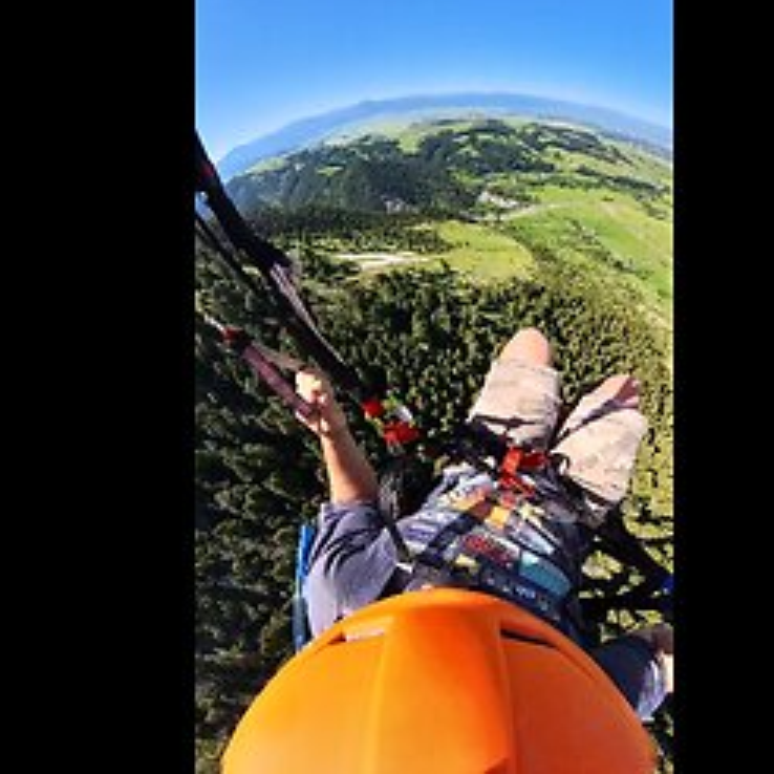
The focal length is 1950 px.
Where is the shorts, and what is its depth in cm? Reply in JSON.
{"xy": [577, 438], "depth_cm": 491.1}
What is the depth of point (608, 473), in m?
4.883
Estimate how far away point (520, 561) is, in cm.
460.0
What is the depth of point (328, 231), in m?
4.833
